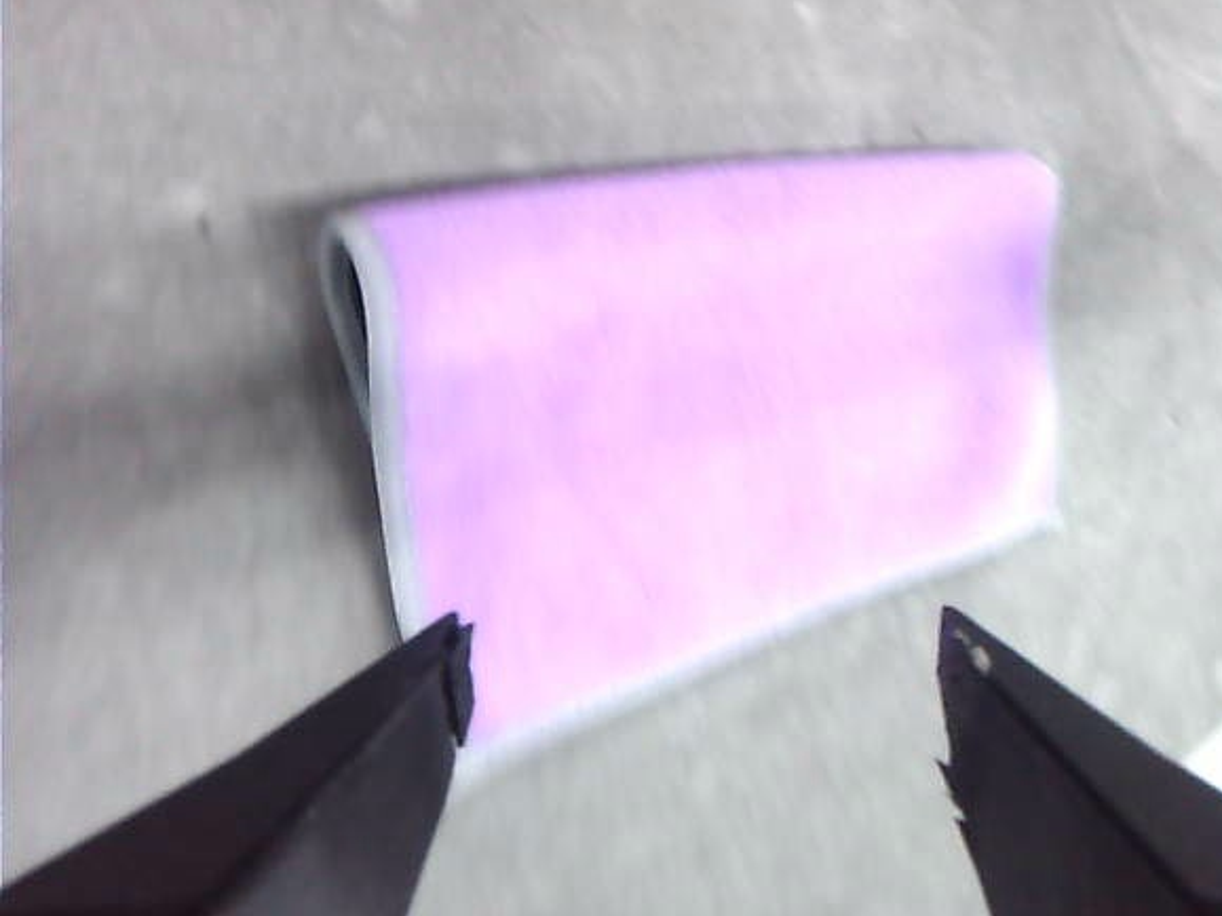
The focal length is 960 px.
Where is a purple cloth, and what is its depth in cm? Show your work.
Position in the image: (708, 404)
Edge pixels: (676, 166), (777, 635)
Span in pixels = √((777 - 676)² + (635 - 166)²) = 480 px
Actual span ≈ 13.0 cm
Distance = focal length · actual span / span in pixels = 960 · 13.0 / 480 = 26.0 cm
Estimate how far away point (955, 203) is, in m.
0.31
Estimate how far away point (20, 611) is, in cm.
17.2
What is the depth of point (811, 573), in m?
0.28
